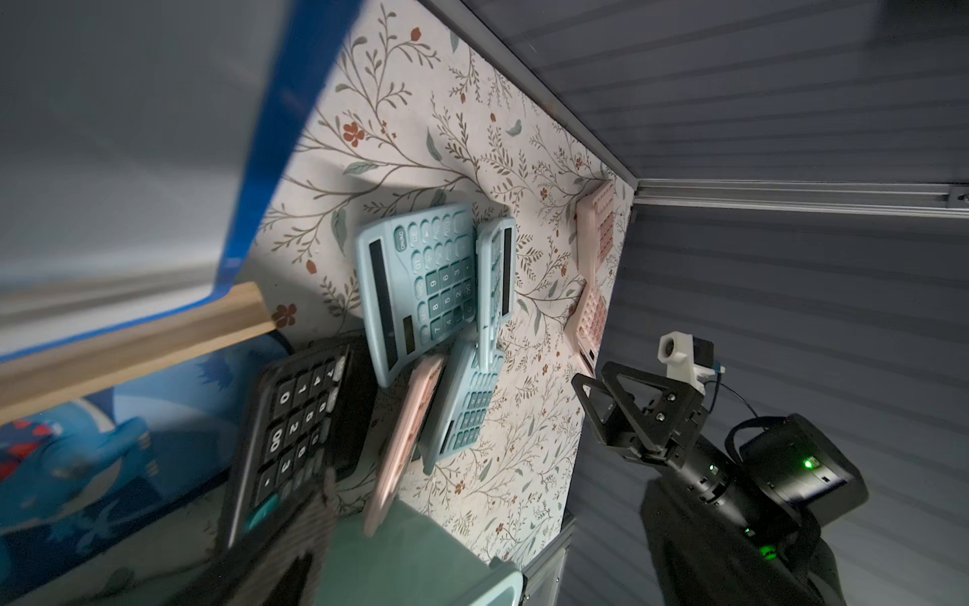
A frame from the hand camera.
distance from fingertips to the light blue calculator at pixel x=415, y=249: 21.7 centimetres.
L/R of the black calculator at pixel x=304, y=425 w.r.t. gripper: Left.
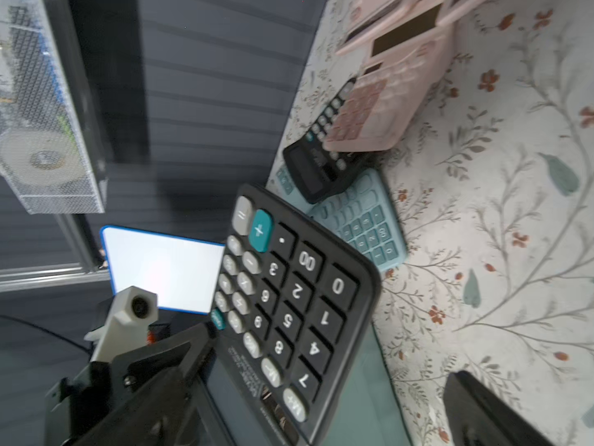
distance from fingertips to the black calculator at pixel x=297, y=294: 4.4 centimetres.
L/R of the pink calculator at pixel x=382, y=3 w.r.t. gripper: Right.
